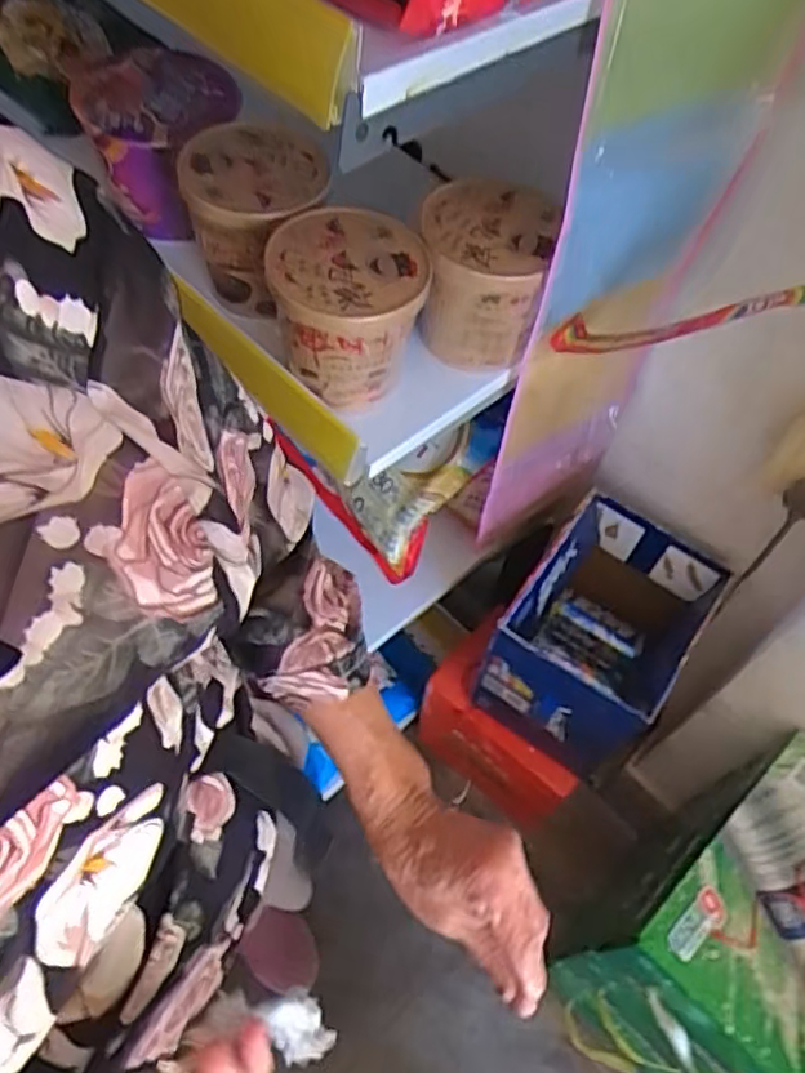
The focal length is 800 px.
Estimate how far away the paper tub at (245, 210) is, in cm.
64.5
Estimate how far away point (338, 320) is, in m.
0.551
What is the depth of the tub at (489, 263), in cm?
64.0
